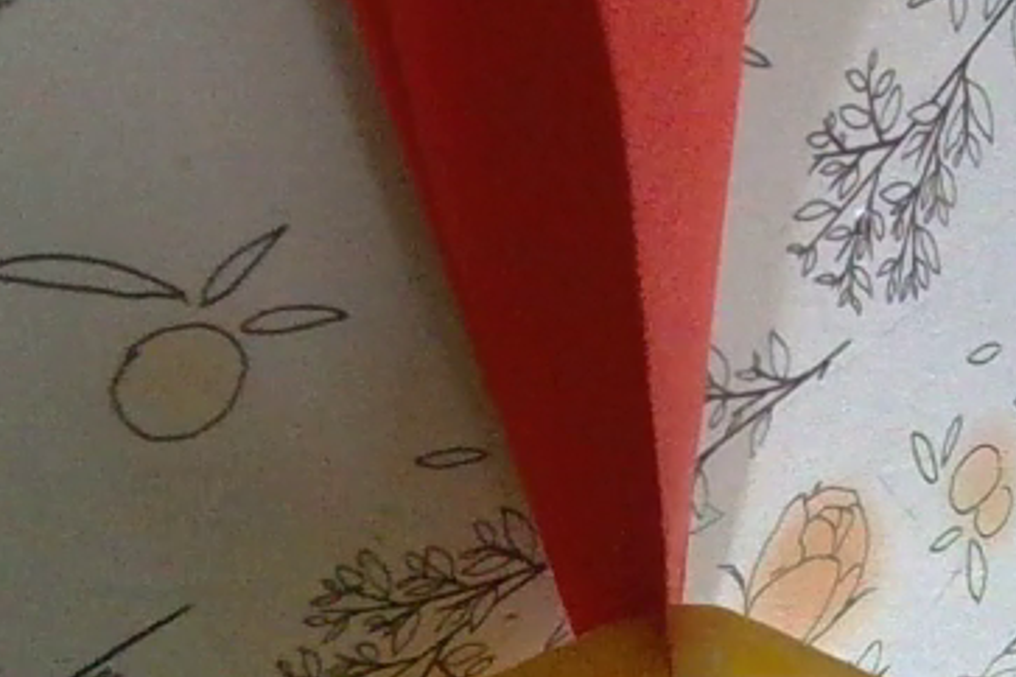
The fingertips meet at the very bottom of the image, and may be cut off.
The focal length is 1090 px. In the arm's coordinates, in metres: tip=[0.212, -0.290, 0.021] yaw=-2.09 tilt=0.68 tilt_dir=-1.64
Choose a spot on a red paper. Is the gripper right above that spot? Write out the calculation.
Red paper: pixel (563, 15)
Spot straight below the gripper: (631, 636)
Error right in the image ≈ -0.012 m
Error up in the image ≈ 0.054 m
Image right, in the arm's axes = (cos(yaw), sin(yaw)) = (cos(-2.09), sin(-2.09)) = (-0.496, -0.868)
Image up, in the arm's axes = (-sin(yaw), cos(yaw)) = (0.868, -0.496)
Move = error right * image right + error up * image up = -0.012 * (-0.496, -0.868) + 0.054 * (0.868, -0.496) = (0.053, -0.016) m
Target = tip + move = (0.212, -0.290) + (0.053, -0.016) = (0.265, -0.306) m
Distance to move = sqrt(0.053^2 + (-0.016)^2) = 0.055 m
Lined up (within 0.02 m)? 0.055 >= 0.02, so no
